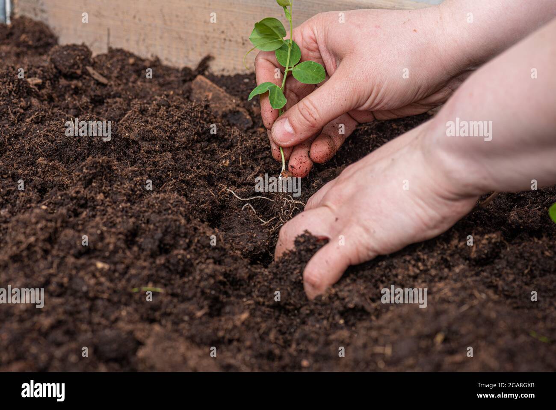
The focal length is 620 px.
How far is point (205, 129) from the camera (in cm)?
46.9
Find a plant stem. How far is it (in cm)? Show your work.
Location: (286, 70)
Edges: (283, 170), (291, 0)
Span in the image = √((291 − 283)² + (170 − 0)²) = 170 px
Real span ≈ 11.9 cm
Distance = focal length × real span ÷ span in the image = 620 × 11.9 ÷ 170 = 43.4 cm
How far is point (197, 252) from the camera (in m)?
0.371
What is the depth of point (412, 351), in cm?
30.4
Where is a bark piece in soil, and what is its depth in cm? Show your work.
Location: (220, 102)
Edges: (193, 81), (250, 126)
Span in the image = √((250 − 193)² + (126 − 81)²) = 73 px
Real span ≈ 6.1 cm
Distance = focal length × real span ÷ span in the image = 620 × 6.1 ÷ 73 = 51.8 cm
